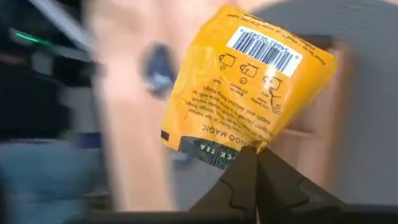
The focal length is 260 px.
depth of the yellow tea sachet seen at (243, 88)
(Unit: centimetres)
approximately 10.8 centimeters
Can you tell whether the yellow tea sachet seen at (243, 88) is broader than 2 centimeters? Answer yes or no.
yes
